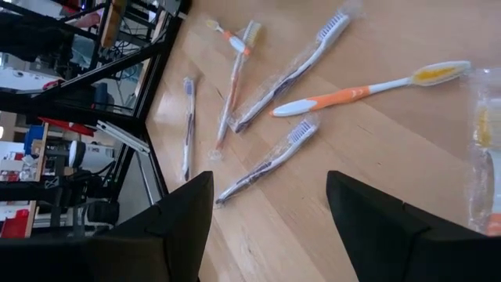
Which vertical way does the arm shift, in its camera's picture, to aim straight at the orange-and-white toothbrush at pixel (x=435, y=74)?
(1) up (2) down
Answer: 1
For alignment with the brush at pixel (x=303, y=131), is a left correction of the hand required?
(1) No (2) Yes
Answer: 1
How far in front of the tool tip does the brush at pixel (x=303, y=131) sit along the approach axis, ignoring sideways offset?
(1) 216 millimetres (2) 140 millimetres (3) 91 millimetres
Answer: 2
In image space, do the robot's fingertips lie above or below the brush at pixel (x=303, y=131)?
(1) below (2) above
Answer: 1
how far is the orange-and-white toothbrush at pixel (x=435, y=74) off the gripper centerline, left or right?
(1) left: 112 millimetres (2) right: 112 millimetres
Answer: 2
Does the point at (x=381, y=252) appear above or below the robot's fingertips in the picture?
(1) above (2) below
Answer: 2
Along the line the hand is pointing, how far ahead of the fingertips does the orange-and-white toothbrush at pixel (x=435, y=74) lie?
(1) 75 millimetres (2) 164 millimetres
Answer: 1
